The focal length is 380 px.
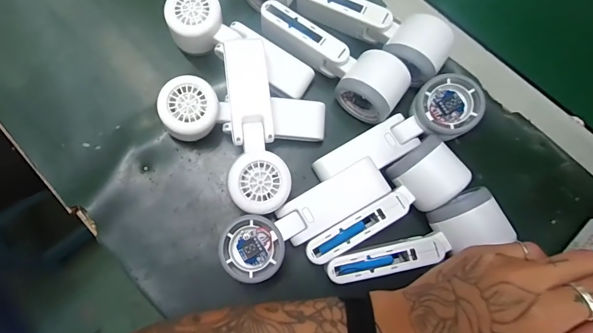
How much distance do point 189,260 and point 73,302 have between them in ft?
2.703

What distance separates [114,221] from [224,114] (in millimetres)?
154

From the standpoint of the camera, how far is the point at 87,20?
41.7 centimetres

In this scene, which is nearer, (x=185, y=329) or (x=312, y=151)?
(x=185, y=329)

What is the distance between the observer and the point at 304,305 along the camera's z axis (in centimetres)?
32.2

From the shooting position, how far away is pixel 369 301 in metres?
0.315

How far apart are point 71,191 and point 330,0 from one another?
13.10 inches

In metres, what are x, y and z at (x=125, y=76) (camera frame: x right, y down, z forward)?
(-0.195, -0.103, 0.409)

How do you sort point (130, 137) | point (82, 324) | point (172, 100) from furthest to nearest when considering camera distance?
point (82, 324) > point (130, 137) > point (172, 100)

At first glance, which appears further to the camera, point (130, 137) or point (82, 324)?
point (82, 324)

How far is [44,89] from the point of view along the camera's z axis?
0.394m

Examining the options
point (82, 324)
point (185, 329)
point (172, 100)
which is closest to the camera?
point (185, 329)

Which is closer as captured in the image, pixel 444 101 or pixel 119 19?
pixel 444 101

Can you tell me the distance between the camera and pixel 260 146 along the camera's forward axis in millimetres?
357

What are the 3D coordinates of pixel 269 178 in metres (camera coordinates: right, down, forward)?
(-0.026, 0.010, 0.341)

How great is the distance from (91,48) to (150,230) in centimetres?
22.5

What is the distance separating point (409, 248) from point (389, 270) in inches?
1.03

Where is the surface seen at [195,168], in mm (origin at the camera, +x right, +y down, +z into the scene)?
(-108, 2, 394)

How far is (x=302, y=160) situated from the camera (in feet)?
1.324

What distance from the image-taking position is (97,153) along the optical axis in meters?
0.385

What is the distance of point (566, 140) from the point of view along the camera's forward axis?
423mm

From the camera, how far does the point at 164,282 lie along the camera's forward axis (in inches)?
14.18

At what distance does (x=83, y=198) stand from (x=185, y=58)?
0.187 meters
